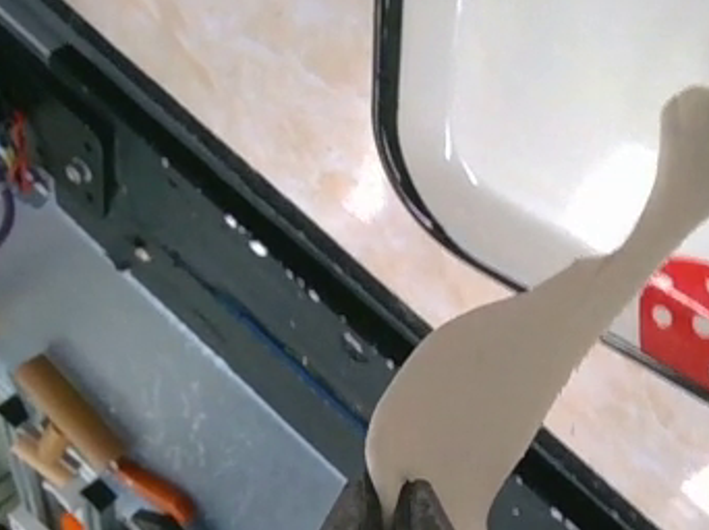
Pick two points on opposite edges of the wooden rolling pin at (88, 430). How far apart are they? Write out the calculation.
Actual span ≈ 18.6 cm
Opposite edges: (21, 365), (187, 527)
Apparent span = sqrt((187 - 21)^2 + (527 - 365)^2) = 232 px
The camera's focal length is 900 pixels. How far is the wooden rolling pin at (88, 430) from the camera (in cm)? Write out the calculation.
Depth = focal length * actual span / apparent span = 900 * 18.6 / 232 = 72.2 cm
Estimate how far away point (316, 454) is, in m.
0.515
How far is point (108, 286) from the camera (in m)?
0.562
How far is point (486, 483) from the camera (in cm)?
15.4
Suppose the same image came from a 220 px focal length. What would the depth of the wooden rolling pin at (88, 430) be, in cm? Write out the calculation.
Depth = focal length * actual span / apparent span = 220 * 18.6 / 232 = 17.6 cm
